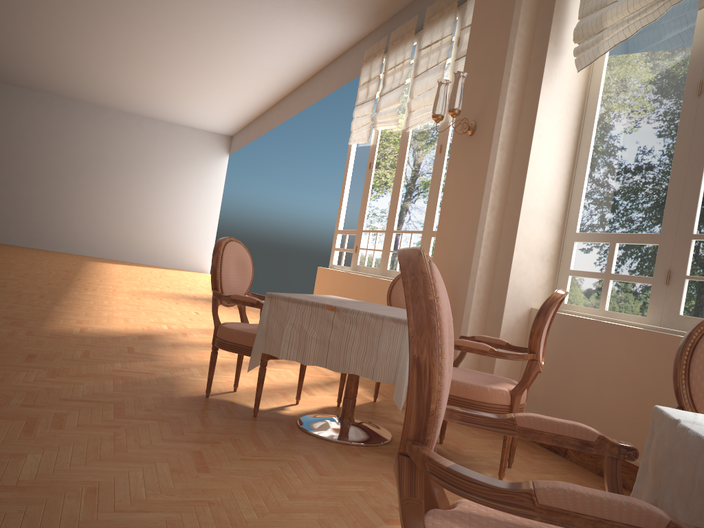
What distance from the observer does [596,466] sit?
3.23 metres

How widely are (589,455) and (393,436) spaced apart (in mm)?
1058

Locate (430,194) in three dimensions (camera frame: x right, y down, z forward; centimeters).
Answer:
(74, -72, 570)

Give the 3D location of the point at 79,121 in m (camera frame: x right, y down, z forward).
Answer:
(-7.18, -3.95, 16.05)

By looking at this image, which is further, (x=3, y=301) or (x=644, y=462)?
(x=3, y=301)

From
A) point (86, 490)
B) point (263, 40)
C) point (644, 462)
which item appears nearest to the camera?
point (644, 462)

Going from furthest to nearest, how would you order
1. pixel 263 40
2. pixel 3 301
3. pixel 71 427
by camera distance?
pixel 263 40
pixel 3 301
pixel 71 427

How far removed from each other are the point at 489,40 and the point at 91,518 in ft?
12.3

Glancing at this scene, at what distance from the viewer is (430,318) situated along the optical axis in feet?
3.11

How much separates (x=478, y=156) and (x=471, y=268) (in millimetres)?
766

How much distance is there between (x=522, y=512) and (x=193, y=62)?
1121 centimetres

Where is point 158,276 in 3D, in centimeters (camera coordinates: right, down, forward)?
(-415, 10, 1306)

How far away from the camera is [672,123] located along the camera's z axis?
10.8 ft

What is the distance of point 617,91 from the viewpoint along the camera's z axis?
3714mm

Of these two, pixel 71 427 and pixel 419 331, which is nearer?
pixel 419 331

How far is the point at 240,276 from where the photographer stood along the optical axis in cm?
366

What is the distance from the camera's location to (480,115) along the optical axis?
4154 mm

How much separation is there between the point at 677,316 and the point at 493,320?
112 cm

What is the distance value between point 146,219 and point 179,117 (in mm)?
2955

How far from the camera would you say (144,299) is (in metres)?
8.05

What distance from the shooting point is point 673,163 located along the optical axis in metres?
3.24

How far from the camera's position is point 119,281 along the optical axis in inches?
400

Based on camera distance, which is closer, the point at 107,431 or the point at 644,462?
the point at 644,462
